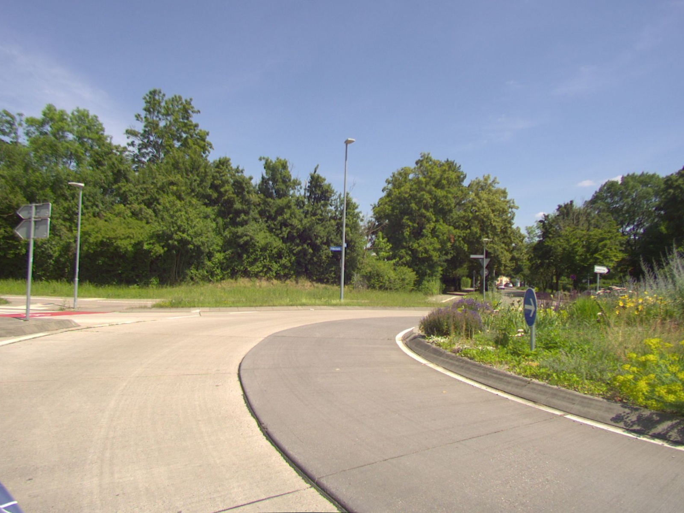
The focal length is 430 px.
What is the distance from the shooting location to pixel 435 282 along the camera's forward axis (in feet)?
151

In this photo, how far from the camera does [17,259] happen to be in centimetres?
2846

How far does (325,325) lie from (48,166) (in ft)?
90.9

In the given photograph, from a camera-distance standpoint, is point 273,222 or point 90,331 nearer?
point 90,331

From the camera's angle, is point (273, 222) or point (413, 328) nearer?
point (413, 328)

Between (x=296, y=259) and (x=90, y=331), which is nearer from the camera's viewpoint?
(x=90, y=331)

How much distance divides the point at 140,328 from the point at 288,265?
21188 mm

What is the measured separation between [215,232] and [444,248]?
28909 mm

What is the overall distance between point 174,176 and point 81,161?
1442cm

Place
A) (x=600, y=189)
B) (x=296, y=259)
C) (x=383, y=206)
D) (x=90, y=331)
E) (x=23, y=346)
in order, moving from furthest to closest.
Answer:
(x=600, y=189)
(x=383, y=206)
(x=296, y=259)
(x=90, y=331)
(x=23, y=346)

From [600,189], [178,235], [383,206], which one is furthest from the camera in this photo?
[600,189]

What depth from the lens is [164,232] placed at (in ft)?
88.5

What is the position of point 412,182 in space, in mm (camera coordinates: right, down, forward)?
(7193, -7424, 44657)

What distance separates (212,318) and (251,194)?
18.2 m

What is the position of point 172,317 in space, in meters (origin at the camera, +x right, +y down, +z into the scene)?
(-5.98, 2.09, 14.70)

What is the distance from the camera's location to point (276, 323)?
508 inches

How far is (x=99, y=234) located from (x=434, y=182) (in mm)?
32356

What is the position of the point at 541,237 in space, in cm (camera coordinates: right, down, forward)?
(3199, -295, 7144)

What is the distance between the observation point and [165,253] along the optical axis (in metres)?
28.6

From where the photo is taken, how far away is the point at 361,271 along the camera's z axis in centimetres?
3430

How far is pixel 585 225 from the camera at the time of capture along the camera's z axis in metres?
57.3

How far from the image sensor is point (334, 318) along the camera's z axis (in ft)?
50.0

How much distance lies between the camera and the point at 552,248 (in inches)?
2326
